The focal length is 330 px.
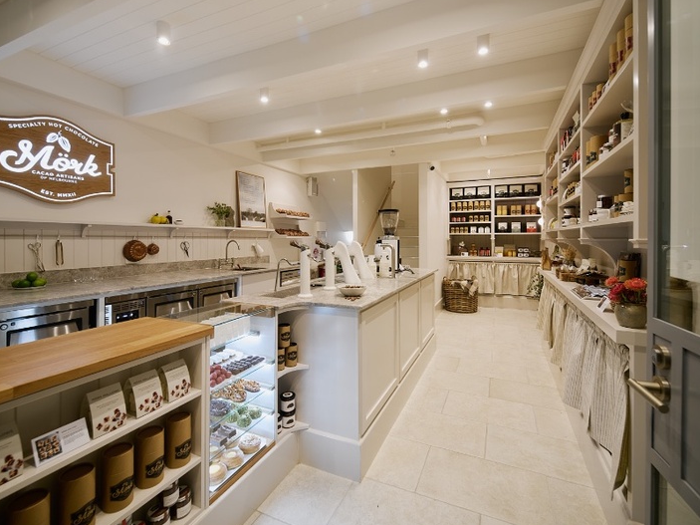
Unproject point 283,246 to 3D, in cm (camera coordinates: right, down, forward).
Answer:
(-129, -29, 625)

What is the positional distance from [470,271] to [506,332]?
2188 millimetres

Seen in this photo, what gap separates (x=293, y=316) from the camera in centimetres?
216

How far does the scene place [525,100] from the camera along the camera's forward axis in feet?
13.4

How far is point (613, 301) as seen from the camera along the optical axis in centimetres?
161

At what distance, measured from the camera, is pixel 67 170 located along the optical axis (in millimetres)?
3134

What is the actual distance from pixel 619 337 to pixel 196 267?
451 centimetres

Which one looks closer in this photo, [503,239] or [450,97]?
[450,97]

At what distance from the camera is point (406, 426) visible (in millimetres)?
2504

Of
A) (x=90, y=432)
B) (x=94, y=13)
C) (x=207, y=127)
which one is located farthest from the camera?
(x=207, y=127)

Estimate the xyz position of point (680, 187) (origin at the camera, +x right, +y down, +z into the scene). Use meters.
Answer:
(0.92, -0.20, 0.97)

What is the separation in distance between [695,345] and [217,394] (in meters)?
1.84

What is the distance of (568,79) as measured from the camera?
3068 mm

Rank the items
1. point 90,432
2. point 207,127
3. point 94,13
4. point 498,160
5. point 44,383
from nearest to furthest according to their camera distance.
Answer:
point 44,383 → point 90,432 → point 94,13 → point 207,127 → point 498,160

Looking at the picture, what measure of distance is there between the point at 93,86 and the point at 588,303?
4.68m

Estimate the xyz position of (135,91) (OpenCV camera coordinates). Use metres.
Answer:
(-2.27, -1.80, 3.48)

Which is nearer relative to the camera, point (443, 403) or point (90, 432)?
point (90, 432)

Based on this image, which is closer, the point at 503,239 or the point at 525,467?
the point at 525,467

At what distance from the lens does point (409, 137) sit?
489cm

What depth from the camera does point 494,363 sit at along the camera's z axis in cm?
384

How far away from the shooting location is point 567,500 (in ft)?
5.87

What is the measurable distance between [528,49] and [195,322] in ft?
11.2

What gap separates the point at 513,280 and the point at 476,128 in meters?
3.60
